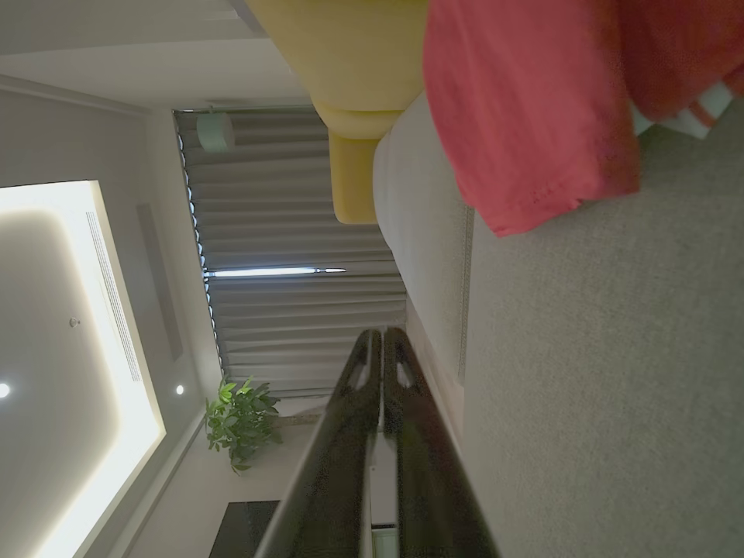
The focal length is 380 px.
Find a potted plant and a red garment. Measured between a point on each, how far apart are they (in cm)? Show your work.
Potted plant: at (242, 411), depth ≈ 339.6 cm
Red garment: at (531, 74), depth ≈ 13.9 cm
Difference across the image ≈ 162.1 cm
Depth difference = 339.6 − 13.9 = 325.7 cm
Distance = √(difference across the image² + depth difference²) = √(162.1² + 325.7²) = 363.8 cm
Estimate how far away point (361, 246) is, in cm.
372.0
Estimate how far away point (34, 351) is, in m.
2.288
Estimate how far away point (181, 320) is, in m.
3.862
